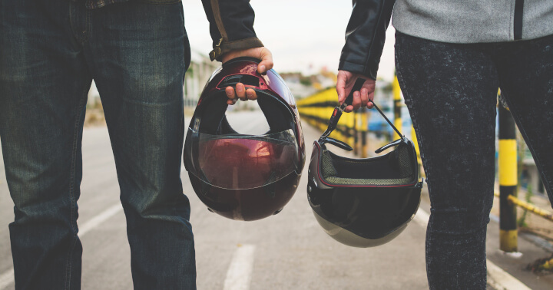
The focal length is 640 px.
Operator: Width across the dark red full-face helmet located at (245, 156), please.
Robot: 25 centimeters
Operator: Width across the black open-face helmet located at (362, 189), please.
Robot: 24 centimeters
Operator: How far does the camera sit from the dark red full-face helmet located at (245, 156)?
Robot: 132 centimeters
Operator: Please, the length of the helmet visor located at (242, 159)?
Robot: 23 centimeters
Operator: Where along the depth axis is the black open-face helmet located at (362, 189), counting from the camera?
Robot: 123 centimeters
